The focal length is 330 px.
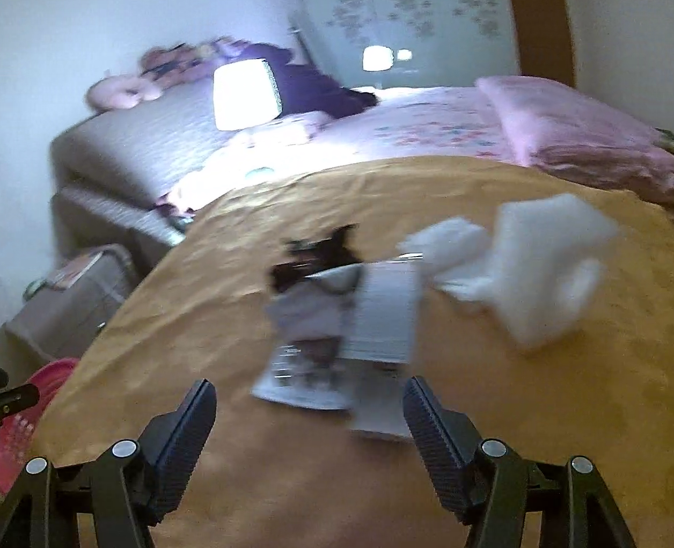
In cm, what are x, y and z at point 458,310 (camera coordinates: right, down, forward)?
(7.9, 2.3, 20.5)

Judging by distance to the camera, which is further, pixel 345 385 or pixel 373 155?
pixel 373 155

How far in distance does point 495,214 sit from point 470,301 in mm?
137

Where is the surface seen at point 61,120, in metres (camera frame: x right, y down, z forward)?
(-1.074, -0.658, 0.875)

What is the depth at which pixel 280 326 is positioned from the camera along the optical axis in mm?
182

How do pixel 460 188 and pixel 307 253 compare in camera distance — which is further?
pixel 460 188

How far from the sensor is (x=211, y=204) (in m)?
0.46

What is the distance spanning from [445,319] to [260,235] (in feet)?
0.65

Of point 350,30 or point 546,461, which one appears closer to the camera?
point 546,461

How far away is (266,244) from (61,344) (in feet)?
2.73

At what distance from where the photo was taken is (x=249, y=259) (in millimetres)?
291

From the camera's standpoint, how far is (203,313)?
0.793 ft

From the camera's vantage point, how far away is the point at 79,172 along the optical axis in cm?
92.5

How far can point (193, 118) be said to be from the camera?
118.9 cm

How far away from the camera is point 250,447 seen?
15.0 centimetres

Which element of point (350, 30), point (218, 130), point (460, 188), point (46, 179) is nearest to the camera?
point (460, 188)

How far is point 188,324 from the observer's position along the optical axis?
0.23 m

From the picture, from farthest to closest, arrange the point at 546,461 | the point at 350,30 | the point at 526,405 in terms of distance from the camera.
1. the point at 350,30
2. the point at 526,405
3. the point at 546,461

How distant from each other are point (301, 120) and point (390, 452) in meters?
1.31

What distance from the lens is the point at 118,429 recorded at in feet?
0.53

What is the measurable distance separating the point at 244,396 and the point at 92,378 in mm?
143

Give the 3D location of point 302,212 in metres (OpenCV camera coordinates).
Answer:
(-0.035, -0.065, 0.344)

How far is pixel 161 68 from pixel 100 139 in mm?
656
